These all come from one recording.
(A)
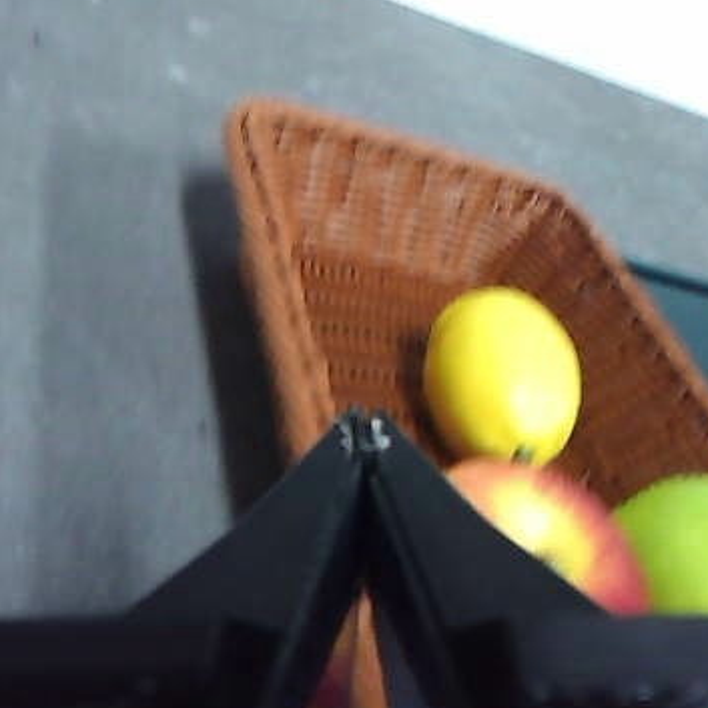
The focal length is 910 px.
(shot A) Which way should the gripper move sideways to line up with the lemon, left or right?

right

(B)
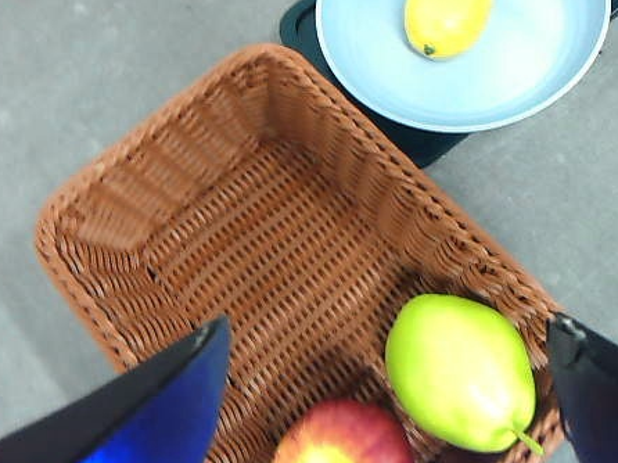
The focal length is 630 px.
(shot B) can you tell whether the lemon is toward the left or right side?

right

